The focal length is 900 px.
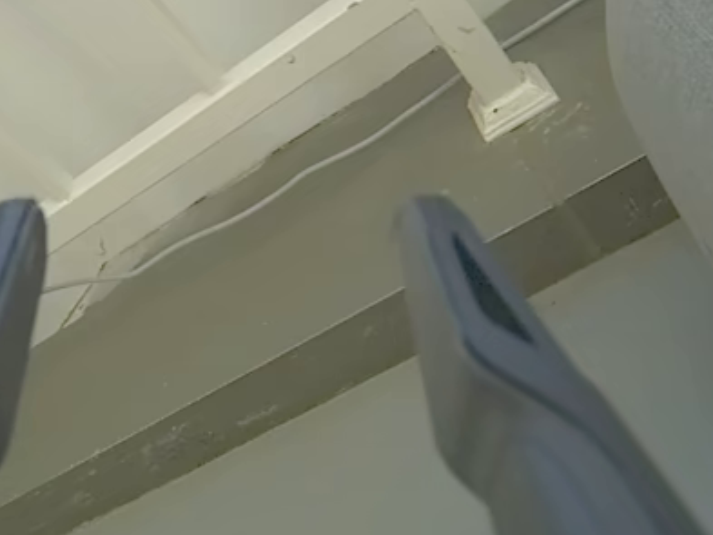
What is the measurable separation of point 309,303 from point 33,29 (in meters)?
0.478

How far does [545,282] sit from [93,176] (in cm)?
42.3

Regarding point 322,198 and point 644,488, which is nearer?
point 644,488

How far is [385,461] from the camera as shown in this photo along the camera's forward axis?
77.0 centimetres

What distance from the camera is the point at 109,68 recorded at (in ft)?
3.354

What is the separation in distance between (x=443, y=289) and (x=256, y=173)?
0.974m

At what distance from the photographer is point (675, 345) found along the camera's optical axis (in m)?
0.694

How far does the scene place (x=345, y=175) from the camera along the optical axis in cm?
94.0

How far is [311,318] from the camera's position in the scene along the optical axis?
0.822 meters

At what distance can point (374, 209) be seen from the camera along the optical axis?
2.846 feet

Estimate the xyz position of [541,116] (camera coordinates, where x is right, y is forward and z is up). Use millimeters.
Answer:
(162, 817, 135)

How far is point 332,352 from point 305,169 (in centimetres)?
26.0

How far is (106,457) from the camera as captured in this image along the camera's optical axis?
2.870 feet

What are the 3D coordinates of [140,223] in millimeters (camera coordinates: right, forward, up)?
(-279, 1132, 54)

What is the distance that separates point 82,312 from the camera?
1.076m

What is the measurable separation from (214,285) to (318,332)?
0.613 ft

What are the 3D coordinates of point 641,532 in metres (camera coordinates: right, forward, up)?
(0.020, 0.072, -0.019)

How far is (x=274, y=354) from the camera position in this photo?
2.685ft

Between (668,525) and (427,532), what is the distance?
2.166ft

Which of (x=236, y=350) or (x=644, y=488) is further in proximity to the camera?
(x=236, y=350)
